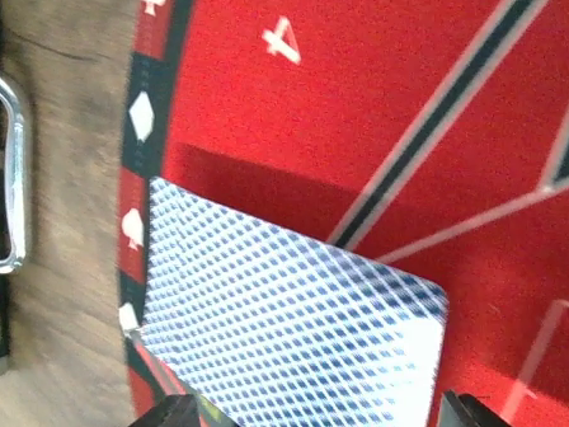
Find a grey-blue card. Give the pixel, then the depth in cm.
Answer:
(287, 346), 12.6 cm

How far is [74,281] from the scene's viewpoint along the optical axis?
240 mm

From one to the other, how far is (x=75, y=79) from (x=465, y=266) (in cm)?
17.6

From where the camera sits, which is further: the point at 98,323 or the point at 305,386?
the point at 98,323

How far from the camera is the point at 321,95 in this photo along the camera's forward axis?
12.3cm

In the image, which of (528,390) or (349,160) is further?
(349,160)

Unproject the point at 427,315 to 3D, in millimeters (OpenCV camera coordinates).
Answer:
(29, 21, 97)

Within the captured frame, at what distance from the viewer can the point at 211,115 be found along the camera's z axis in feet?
0.496

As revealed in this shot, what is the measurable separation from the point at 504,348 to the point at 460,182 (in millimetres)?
36

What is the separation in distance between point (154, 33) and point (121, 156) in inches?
1.89

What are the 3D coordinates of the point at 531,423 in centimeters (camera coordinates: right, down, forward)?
(5.1, 4.4, 9.7)

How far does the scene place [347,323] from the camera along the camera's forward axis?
0.111m

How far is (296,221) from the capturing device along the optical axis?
13.4 centimetres

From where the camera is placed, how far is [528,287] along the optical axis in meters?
0.094

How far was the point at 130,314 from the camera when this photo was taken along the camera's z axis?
20.4cm

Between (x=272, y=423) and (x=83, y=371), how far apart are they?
15.5 centimetres

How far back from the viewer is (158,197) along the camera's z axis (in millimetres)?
156
